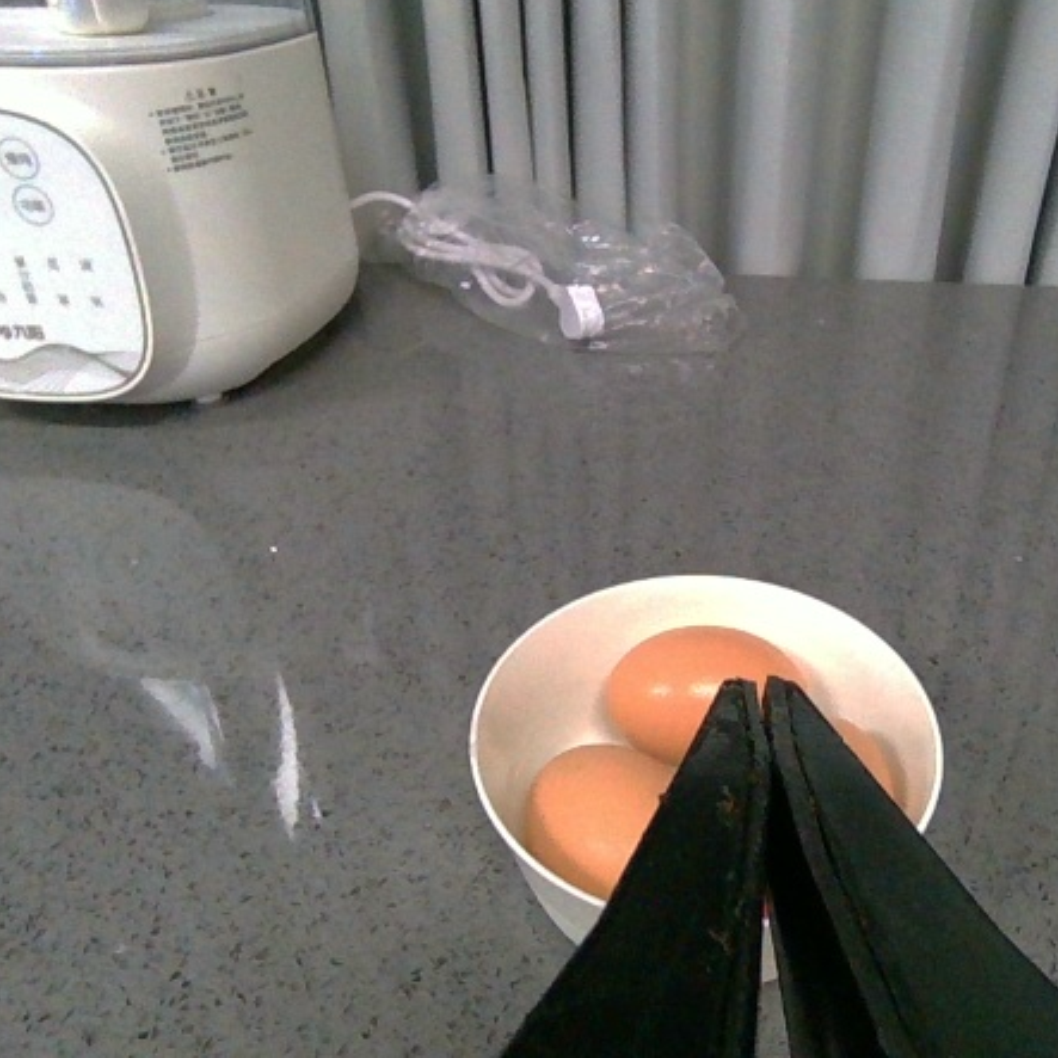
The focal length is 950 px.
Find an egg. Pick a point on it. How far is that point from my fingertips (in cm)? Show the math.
Where the fingertips would meet: pixel (735, 710), depth ≈ 10.0 cm
Egg: pixel (662, 686), depth ≈ 26.2 cm
Forward = object depth - fingertip depth = 26.2 - 10.0 = 16.2 cm
Right of the fingertips ≈ -0.7 cm
Down from the fingertips ≈ 3.0 cm
Straight-line distance = √(forward² + right² + down²) = √(16.2² + (-0.7)² + 3.0²) = 16.5 cm
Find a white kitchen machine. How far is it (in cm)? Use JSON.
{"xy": [125, 220], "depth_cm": 40.1}
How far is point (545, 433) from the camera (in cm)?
47.4
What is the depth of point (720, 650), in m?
0.266
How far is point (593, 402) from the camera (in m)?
0.508
